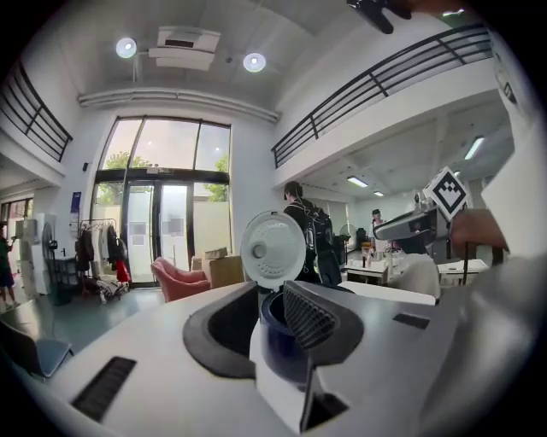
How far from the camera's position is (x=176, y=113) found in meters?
2.42

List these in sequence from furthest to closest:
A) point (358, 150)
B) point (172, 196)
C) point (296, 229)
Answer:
1. point (172, 196)
2. point (358, 150)
3. point (296, 229)

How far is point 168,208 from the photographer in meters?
2.43

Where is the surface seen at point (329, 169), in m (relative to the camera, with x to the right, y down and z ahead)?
(1.505, -1.243, 2.961)

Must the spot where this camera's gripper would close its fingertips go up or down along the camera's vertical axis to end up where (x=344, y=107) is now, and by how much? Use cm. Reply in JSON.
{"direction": "up", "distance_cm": 210.1}

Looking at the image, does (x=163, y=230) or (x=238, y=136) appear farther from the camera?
(x=238, y=136)

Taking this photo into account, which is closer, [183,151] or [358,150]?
[358,150]

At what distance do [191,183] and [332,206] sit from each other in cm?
497.2

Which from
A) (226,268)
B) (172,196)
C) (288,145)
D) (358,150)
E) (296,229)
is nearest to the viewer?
(296,229)

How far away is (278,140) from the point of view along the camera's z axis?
3.58 meters

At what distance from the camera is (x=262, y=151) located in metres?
3.50

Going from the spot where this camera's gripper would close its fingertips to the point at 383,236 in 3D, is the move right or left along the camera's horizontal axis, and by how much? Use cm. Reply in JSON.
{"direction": "right", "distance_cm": 20.2}

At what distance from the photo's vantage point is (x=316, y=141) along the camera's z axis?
2136 mm

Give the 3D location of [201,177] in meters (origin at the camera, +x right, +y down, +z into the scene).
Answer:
(-1.643, -1.005, 2.825)

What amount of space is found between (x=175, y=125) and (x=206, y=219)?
2.74 meters

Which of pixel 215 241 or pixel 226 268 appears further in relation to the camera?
pixel 215 241

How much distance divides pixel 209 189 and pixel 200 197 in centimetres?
31.3

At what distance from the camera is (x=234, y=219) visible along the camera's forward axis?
2.94 metres

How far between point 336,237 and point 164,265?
454.7 centimetres

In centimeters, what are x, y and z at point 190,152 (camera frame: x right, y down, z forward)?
(-199.3, -167.3, 273.9)

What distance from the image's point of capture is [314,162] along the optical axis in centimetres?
224.5

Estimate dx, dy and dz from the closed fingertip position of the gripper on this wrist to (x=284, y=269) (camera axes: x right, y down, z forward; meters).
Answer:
(0.044, 0.127, 0.329)

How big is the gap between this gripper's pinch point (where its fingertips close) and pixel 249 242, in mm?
296

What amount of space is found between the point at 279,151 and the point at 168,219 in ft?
10.91

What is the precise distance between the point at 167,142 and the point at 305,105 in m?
3.55

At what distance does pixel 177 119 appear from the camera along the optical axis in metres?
2.56

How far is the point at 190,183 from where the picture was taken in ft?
8.90
